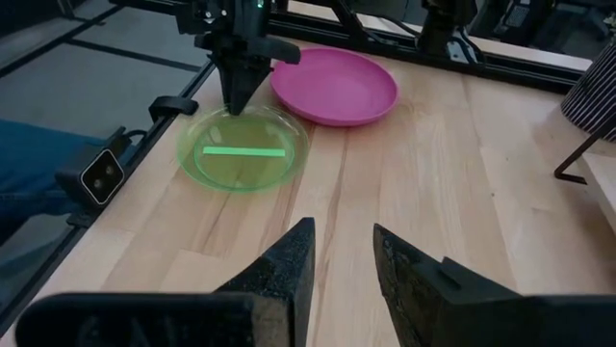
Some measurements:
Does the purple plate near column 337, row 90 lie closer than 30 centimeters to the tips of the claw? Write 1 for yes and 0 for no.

0

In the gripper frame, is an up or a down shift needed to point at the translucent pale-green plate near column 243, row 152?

down

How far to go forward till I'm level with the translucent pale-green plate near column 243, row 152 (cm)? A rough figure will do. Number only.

27

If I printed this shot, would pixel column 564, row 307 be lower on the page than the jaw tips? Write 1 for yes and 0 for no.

1

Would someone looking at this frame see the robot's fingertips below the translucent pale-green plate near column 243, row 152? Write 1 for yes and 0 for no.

1

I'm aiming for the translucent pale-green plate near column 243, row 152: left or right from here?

left

